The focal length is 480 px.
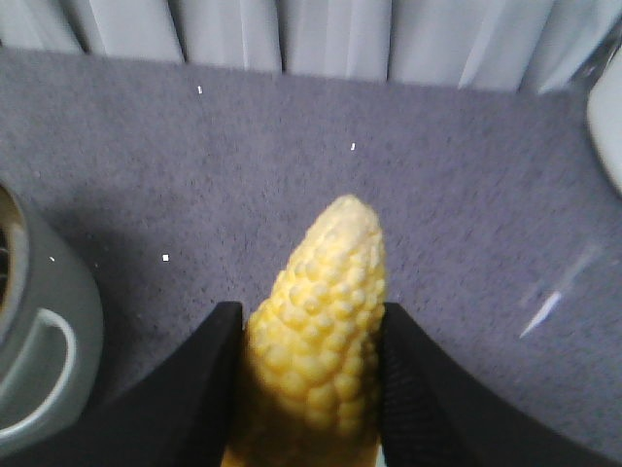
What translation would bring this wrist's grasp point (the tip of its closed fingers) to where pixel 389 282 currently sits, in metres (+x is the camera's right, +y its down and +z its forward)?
(0.071, 0.028, 0.316)

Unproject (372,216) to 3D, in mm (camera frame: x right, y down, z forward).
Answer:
(15, -1, 113)

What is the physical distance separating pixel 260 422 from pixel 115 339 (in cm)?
34.9

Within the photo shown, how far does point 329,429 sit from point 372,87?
535mm

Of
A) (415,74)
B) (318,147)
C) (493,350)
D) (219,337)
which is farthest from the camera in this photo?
(415,74)

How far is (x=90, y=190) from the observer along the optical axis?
49.6 centimetres

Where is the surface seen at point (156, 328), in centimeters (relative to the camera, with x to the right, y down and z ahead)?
(-13.0, 9.3, 41.0)

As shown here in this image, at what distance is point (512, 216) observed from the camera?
0.478 m

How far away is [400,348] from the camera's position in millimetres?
94

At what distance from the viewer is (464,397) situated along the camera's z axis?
7.7 centimetres

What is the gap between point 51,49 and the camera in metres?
0.607

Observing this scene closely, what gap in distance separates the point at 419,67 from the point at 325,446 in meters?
0.534

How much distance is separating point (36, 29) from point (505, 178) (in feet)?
1.862

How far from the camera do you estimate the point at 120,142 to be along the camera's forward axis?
535 millimetres

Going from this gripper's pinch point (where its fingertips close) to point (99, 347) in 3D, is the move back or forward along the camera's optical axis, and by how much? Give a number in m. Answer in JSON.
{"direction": "forward", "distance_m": 0.254}

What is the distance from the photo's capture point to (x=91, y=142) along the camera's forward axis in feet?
1.753

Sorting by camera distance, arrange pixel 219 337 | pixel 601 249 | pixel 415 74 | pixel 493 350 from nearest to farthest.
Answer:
pixel 219 337 < pixel 493 350 < pixel 601 249 < pixel 415 74

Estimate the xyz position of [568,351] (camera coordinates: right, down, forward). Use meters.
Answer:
(0.212, 0.110, 0.402)

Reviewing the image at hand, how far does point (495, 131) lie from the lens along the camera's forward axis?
546 millimetres

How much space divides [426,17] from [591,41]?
169 mm

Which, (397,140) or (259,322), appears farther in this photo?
(397,140)

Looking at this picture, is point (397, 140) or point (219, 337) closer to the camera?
point (219, 337)

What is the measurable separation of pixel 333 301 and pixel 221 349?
0.080 feet

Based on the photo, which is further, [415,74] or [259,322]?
[415,74]

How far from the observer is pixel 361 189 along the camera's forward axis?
0.495 metres

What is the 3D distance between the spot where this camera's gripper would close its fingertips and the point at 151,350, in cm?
31.7

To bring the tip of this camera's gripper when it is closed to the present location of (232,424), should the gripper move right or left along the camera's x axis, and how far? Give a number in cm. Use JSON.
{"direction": "left", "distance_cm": 1.7}
